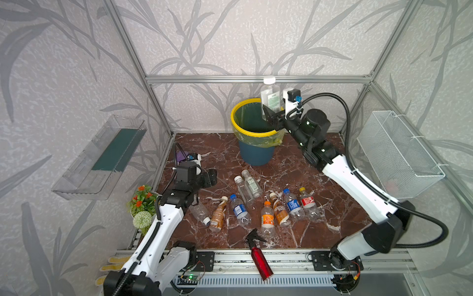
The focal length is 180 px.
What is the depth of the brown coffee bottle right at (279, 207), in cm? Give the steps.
Edges: (273, 192), (285, 222)
Real size ≈ 16.2 cm
Apparent size = √((285 - 273)² + (222 - 192)²) = 32 px
Distance from the camera = focal length × real size / apparent size = 180 × 16.2 / 32 = 91.1 cm
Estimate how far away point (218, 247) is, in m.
0.794
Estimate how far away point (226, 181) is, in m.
1.009
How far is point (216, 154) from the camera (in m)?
1.127
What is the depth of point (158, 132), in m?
1.158
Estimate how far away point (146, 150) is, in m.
1.015
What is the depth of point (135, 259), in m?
0.411
